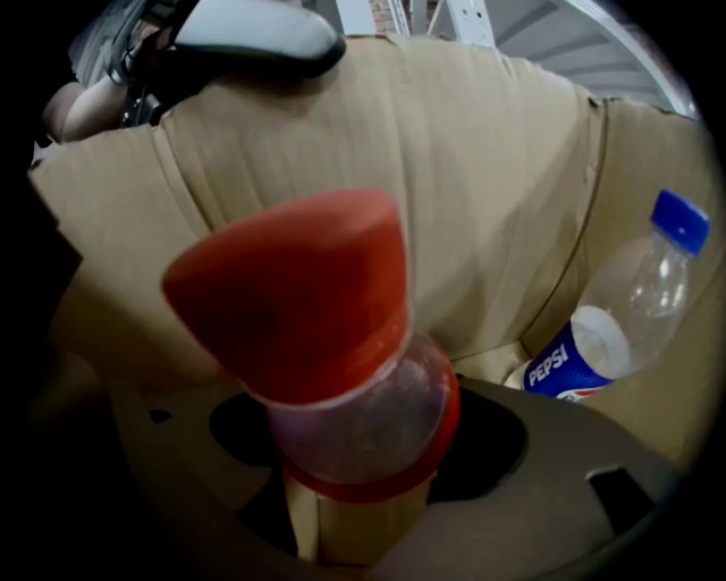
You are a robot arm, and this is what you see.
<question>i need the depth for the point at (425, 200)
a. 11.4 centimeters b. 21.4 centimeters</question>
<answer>b.</answer>
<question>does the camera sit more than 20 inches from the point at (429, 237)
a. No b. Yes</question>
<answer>a.</answer>
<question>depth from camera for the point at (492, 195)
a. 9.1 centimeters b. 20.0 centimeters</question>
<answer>b.</answer>
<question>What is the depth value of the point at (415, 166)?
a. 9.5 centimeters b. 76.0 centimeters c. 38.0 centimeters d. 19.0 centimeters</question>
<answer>d.</answer>
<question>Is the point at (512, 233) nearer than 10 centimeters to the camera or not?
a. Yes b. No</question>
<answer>b.</answer>
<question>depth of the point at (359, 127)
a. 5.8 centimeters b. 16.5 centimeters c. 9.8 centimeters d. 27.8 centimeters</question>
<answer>b.</answer>
